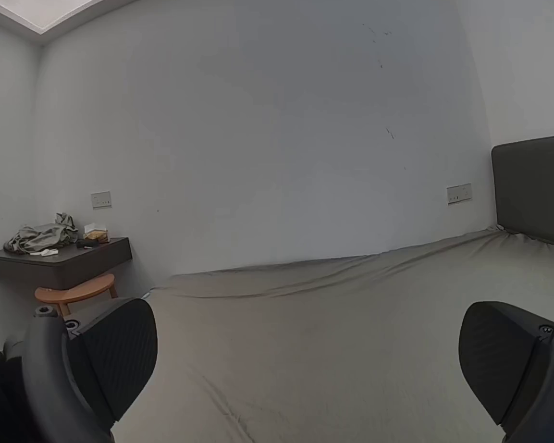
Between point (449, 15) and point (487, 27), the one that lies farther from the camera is point (449, 15).
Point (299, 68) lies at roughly 4 ft from the camera.
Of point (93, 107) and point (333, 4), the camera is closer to point (333, 4).
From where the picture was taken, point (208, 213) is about 5 ft away.
